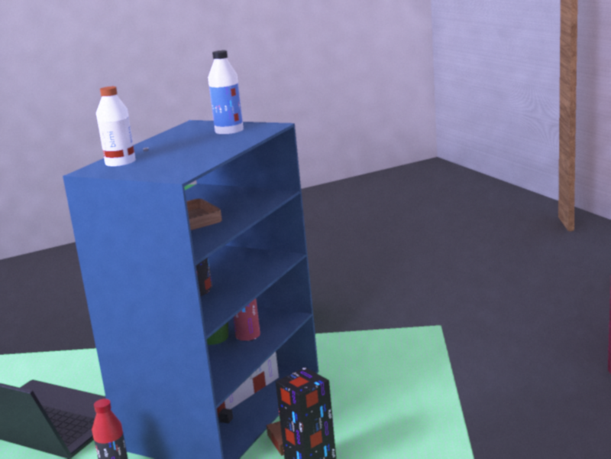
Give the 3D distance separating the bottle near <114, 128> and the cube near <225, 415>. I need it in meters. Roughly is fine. ~0.6 meters
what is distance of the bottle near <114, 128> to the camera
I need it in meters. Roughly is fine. The camera is 1.6 meters from the bottle near <114, 128>.
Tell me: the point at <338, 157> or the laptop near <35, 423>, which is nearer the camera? The laptop near <35, 423> sits closer.
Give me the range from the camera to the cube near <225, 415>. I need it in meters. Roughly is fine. Somewhere near 1.9 meters.
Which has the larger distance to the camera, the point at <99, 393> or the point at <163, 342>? The point at <99, 393>.
